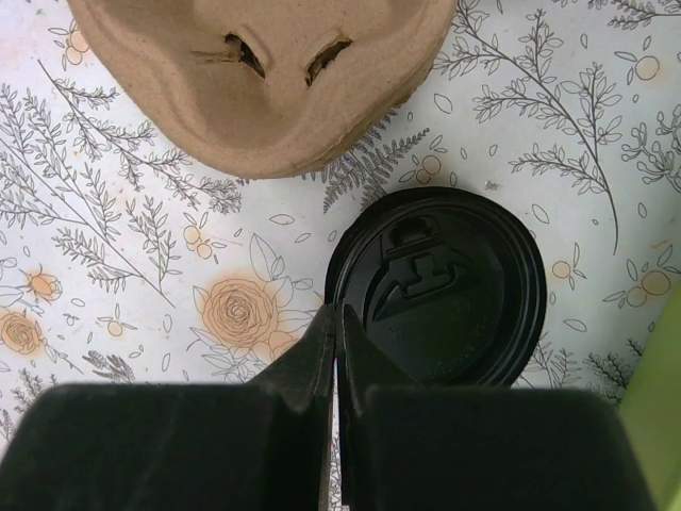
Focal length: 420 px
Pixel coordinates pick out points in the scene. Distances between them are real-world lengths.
The distance of the point at column 366, row 305 from the point at column 158, row 64 is about one hundred ten millimetres.
Of the two, the point at column 366, row 305 and the point at column 293, row 362, the farther is the point at column 366, row 305.
Of the point at column 158, row 64 and the point at column 564, row 195, the one sitting further away is the point at column 564, row 195.
Given the point at column 230, row 148 and the point at column 580, row 95, the farther one from the lens is the point at column 580, row 95.
